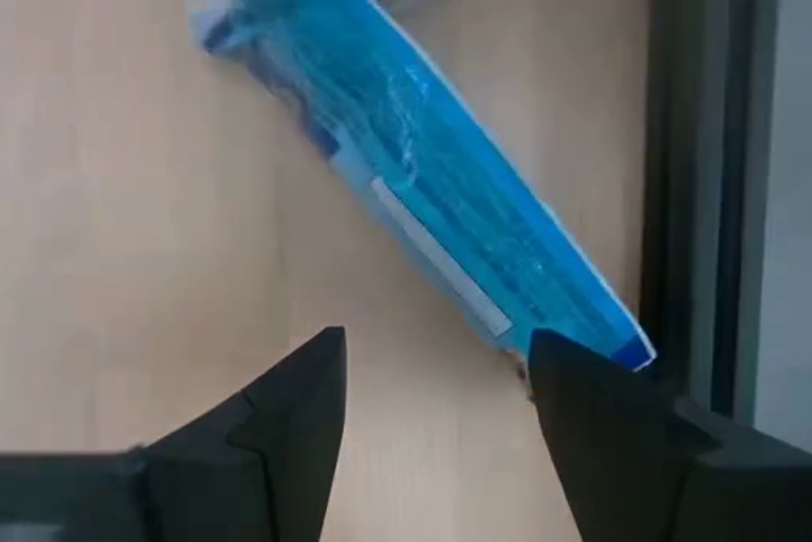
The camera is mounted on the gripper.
offset fingertips→the blue bar, gripper frame, all three axes
Give it in meters. Round it. Reply in plain English. The end effector reaches the blue bar with its fingertips after moving 0.00 m left, 0.04 m up and 0.01 m forward.
